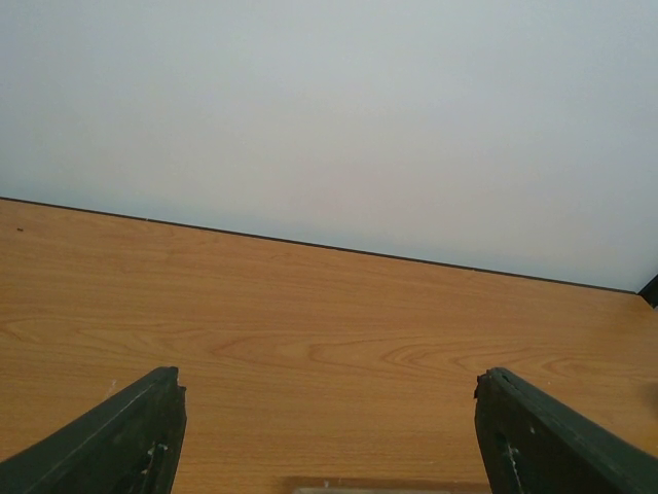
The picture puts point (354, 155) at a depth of 564 millimeters.
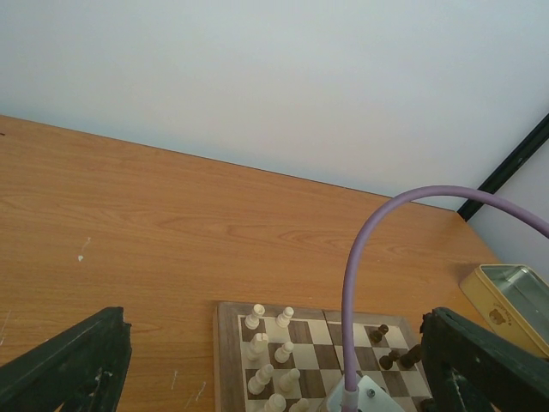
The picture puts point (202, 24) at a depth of 547 millimeters.
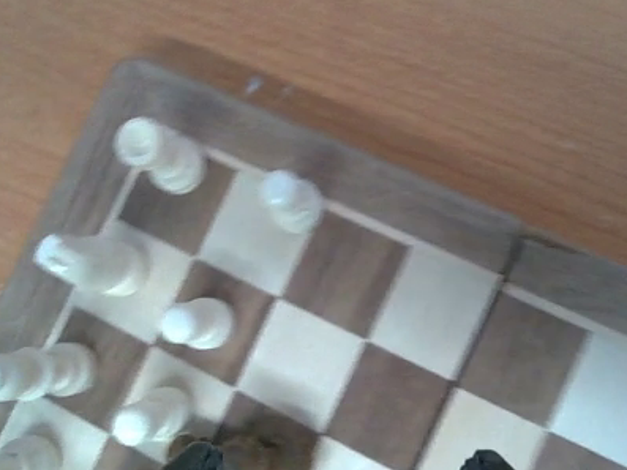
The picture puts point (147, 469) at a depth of 188 millimeters.
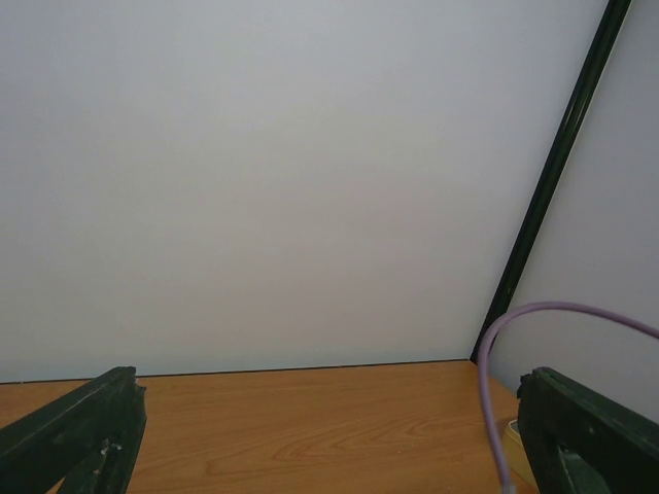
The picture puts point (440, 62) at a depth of 707 millimeters.
